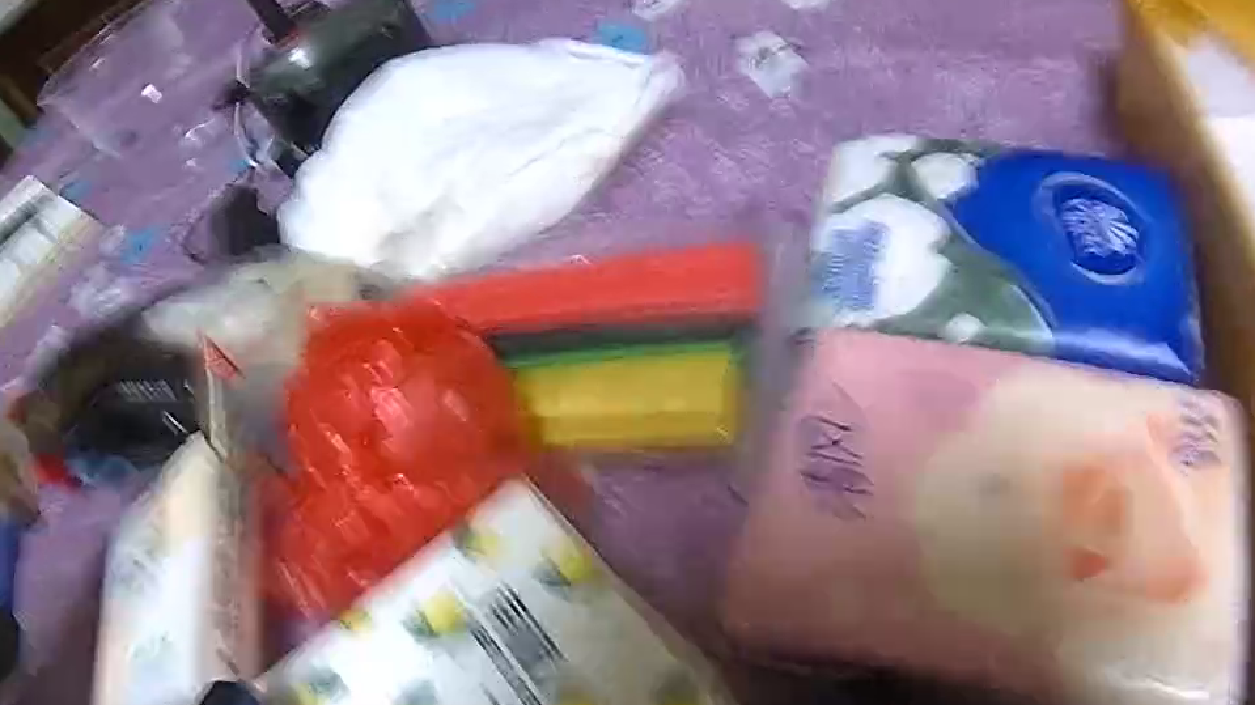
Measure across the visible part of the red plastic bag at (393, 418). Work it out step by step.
Real size: about 5.0 cm
Edges: (273, 508), (488, 348)
Size in pixels = sqrt((488 - 273)^2 + (508 - 348)^2) = 268 px
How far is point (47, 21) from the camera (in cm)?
103.9
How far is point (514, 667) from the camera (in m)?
0.114
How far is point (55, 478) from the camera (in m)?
0.230
